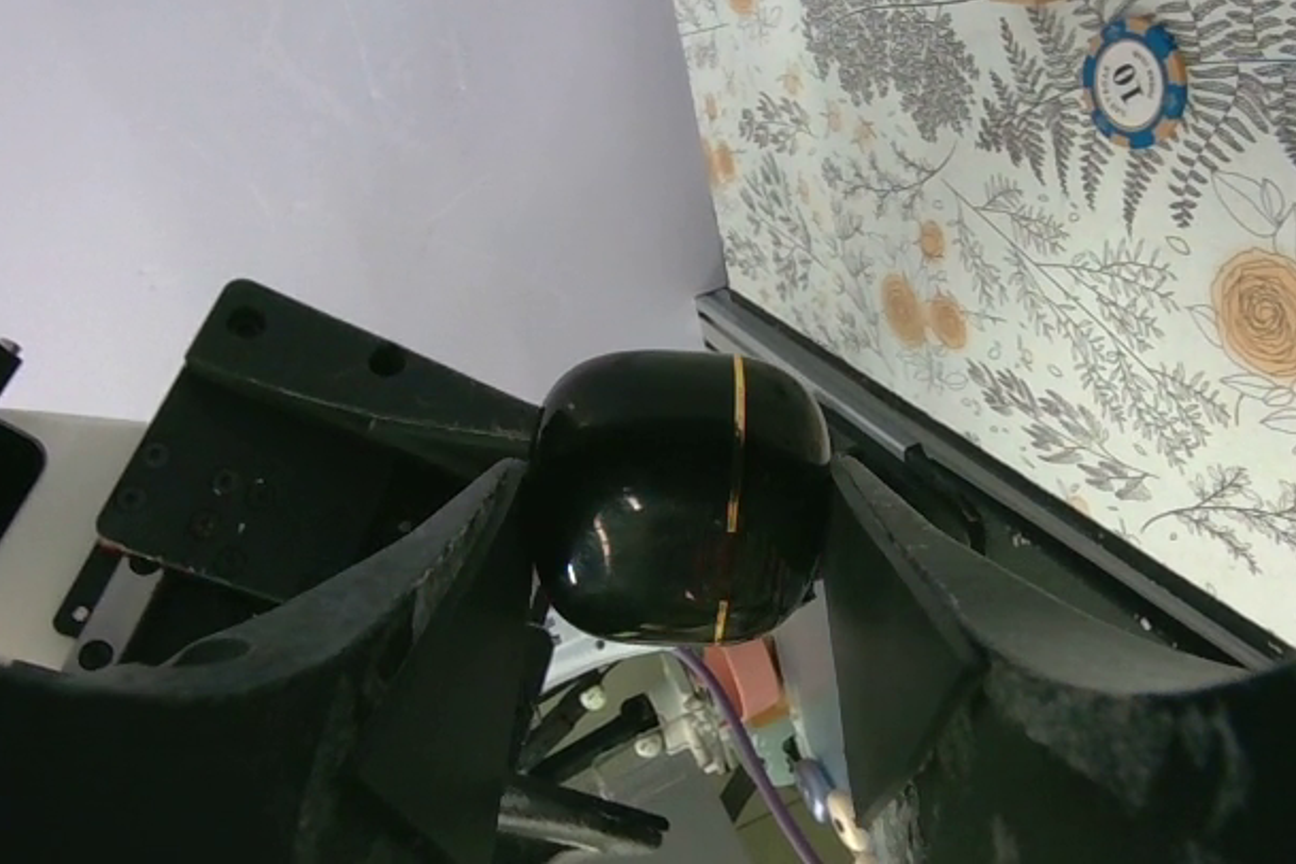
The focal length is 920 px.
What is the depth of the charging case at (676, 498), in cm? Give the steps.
Physical size ~ 4.5 cm
Edges: (676, 352), (676, 645)
Size in pixels = 645 - 352 = 293 px
Depth = focal length * physical size / size in pixels = 920 * 4.5 / 293 = 14.1 cm
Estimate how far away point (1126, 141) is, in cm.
29.2
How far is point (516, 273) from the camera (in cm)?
76.3
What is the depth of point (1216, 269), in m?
0.279
